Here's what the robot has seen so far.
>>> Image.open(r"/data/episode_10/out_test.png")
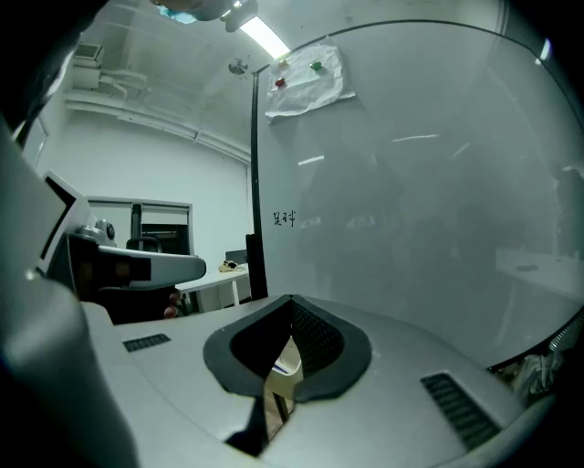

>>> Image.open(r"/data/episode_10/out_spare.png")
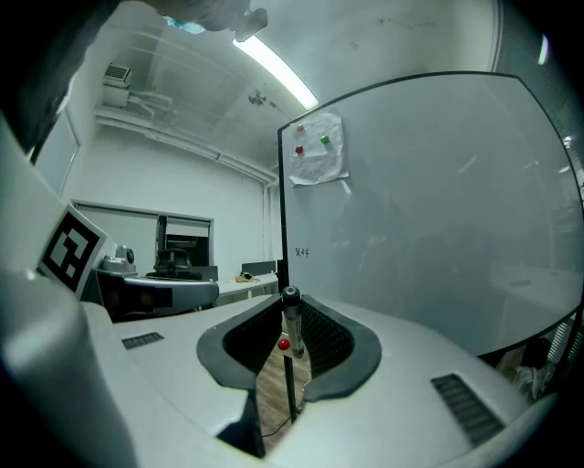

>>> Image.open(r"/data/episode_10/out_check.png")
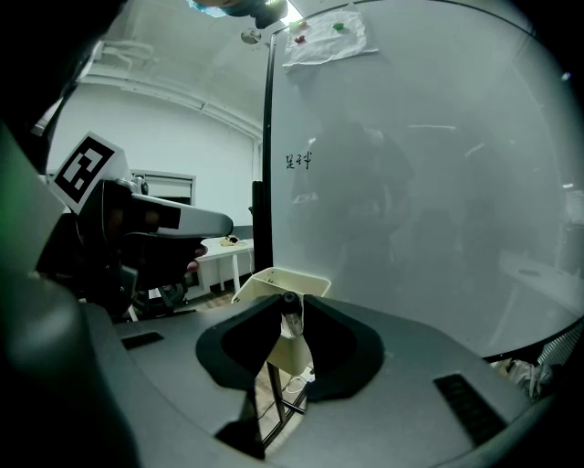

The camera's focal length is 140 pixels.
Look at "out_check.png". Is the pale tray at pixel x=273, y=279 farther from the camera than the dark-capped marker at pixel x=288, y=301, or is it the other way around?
the pale tray
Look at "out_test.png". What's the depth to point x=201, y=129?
roughly 154.1 centimetres
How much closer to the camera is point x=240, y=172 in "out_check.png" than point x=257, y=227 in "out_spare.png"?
47.5 centimetres
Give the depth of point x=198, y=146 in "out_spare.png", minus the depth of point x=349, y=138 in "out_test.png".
152.2 centimetres
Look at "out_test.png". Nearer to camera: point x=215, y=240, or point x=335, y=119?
point x=335, y=119
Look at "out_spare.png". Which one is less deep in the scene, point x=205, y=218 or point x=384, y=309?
point x=384, y=309
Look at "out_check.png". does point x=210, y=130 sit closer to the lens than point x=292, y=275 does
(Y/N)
N
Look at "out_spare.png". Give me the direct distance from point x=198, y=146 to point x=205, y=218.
roughly 114.3 centimetres
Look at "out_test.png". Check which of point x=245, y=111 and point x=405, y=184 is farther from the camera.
point x=245, y=111
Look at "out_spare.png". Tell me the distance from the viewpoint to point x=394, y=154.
roughly 28.8 centimetres
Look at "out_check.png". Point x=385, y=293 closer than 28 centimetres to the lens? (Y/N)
Y
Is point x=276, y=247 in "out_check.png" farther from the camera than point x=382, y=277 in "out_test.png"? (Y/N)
Y
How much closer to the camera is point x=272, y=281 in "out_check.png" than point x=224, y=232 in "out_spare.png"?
196.9 centimetres
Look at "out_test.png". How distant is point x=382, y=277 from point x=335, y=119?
roughly 27.1 centimetres
